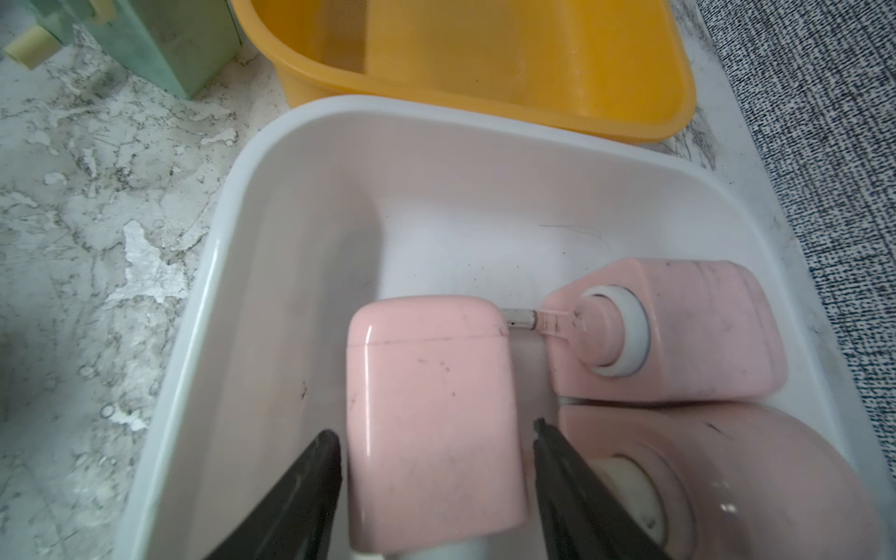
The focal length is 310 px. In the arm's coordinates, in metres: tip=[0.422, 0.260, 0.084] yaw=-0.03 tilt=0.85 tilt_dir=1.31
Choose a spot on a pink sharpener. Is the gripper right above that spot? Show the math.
Pink sharpener: pixel (437, 485)
Spot straight below the gripper: (438, 450)
Offset right in the picture ≈ -0.003 m
Offset up in the picture ≈ -0.007 m
Picture right, in the arm's axes = (cos(yaw), sin(yaw)) = (cos(-0.03), sin(-0.03)) = (1.000, -0.030)
Picture up, in the arm's axes = (-sin(yaw), cos(yaw)) = (0.030, 1.000)
Move = offset right * picture right + offset up * picture up = -0.003 * (1.000, -0.030) + (-0.007) * (0.030, 1.000) = (-0.003, -0.007) m
Target = tip + move = (0.422, 0.260) + (-0.003, -0.007) = (0.419, 0.253) m
Length of the move = sqrt((-0.003)^2 + (-0.007)^2) = 0.008 m
Lined up (within 0.02 m)? 0.008 < 0.02, so yes
